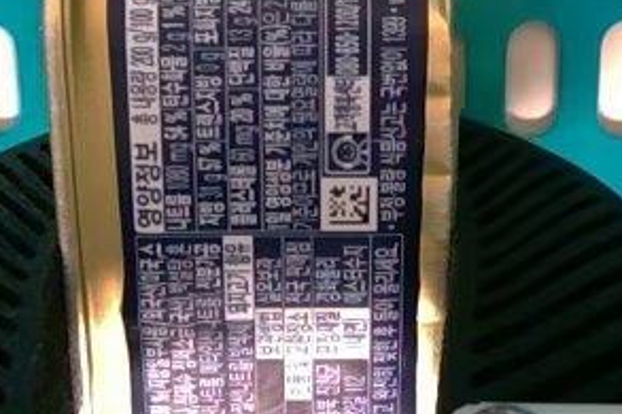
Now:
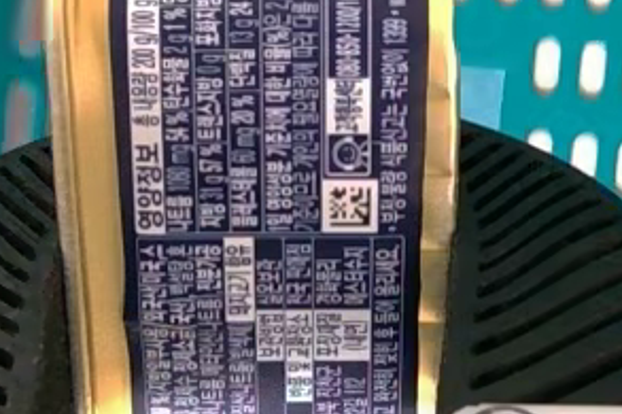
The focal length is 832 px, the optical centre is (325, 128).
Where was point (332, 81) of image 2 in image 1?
moved
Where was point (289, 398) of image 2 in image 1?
moved
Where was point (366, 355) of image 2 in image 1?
moved
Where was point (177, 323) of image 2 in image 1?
moved
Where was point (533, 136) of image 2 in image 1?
hidden
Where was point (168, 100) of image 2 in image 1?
moved
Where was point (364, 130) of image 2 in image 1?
moved
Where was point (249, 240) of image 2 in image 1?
moved
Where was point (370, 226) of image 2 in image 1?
moved
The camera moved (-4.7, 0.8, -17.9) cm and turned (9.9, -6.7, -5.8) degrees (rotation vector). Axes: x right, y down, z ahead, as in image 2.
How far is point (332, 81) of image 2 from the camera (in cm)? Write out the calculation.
In image 1: it moved, so can't triangulate
Depth ≈ 10.0 cm
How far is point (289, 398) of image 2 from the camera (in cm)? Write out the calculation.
In image 1: it moved, so can't triangulate
Depth ≈ 10.7 cm
